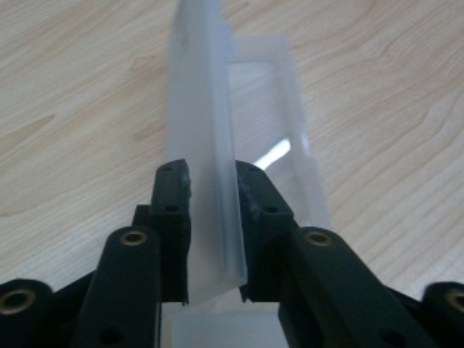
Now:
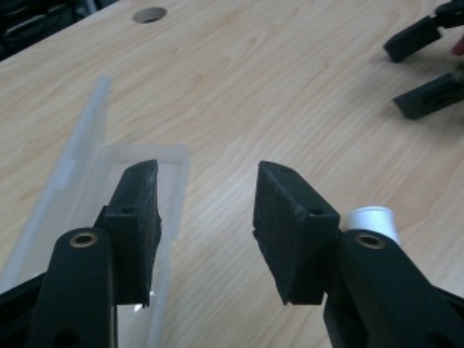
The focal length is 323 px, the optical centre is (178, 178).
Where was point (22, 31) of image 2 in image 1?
out of view
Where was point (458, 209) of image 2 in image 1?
out of view
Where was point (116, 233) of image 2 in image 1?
on the gripper
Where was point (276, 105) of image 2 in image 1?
out of view
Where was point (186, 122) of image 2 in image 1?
[363, 61]
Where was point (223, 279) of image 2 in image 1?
hidden
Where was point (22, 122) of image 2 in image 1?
[125, 30]
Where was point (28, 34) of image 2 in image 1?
out of view
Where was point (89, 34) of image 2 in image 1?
out of view
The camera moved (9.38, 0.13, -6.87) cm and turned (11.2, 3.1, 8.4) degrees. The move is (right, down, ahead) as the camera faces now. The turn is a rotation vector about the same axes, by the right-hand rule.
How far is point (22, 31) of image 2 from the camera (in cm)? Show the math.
In image 1: out of view, so can't triangulate
Depth: about 175.7 cm
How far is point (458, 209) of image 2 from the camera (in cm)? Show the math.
In image 1: out of view, so can't triangulate
Depth: about 20.9 cm
